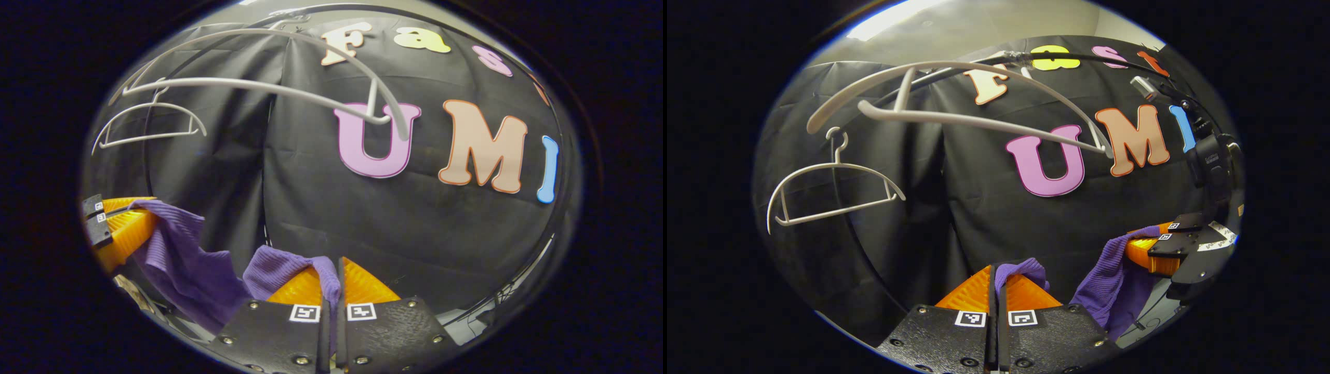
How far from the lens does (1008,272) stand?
0.114 meters

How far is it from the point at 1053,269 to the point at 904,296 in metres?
0.586

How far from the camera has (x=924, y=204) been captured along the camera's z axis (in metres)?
0.581

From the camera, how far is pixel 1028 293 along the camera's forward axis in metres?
0.089

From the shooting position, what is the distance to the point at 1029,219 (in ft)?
2.015

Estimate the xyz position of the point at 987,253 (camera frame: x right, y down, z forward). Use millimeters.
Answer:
(-50, 327, 672)

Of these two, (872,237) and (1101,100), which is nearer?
(872,237)

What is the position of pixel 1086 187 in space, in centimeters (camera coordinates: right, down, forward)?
(31.7, 0.1, 54.3)

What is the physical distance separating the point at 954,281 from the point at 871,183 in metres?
0.545

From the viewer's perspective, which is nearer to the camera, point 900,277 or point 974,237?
point 900,277

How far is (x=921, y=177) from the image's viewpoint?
1.981 ft

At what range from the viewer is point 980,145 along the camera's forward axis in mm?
668

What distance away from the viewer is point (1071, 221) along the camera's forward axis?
0.565m

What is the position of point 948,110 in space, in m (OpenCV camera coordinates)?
(-0.259, -0.452, 0.755)

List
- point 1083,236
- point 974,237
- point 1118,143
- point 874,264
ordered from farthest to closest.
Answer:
point 974,237 → point 1083,236 → point 1118,143 → point 874,264

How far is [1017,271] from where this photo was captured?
0.118 metres

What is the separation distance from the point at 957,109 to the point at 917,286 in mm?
889

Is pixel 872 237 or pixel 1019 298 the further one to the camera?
pixel 872 237

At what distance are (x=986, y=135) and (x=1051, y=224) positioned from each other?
0.480 m

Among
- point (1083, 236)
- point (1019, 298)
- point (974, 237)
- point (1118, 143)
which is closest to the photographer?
point (1019, 298)

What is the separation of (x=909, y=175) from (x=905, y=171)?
0.086 ft

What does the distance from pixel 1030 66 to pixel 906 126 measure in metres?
0.631

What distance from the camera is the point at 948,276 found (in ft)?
1.883
